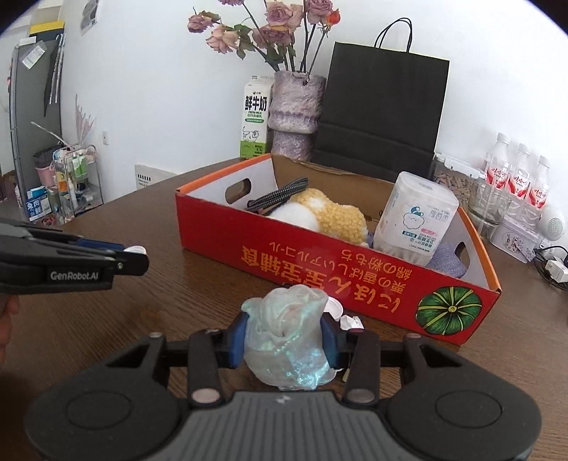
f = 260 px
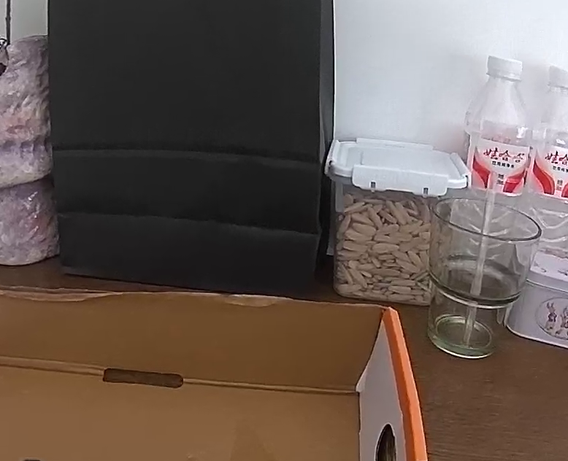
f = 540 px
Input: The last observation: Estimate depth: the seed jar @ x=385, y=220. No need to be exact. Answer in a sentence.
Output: The photo places the seed jar @ x=385, y=220 at a depth of 45 centimetres.
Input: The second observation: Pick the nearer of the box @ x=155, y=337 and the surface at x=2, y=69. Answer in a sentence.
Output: Between the box @ x=155, y=337 and the surface at x=2, y=69, the one that comes first in depth is the box @ x=155, y=337.
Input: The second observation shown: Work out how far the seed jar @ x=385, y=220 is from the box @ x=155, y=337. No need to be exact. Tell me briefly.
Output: Straight-line distance, the seed jar @ x=385, y=220 to the box @ x=155, y=337: 21 centimetres.
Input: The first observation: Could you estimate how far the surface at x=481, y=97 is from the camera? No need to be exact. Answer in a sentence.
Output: The range from the camera to the surface at x=481, y=97 is 39 centimetres.
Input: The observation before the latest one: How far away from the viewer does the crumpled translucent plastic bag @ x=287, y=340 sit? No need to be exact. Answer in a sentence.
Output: From where the picture was taken, the crumpled translucent plastic bag @ x=287, y=340 is about 11 centimetres away.
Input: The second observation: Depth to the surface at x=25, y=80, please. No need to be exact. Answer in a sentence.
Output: Seen from the camera, the surface at x=25, y=80 lies at a depth of 47 centimetres.
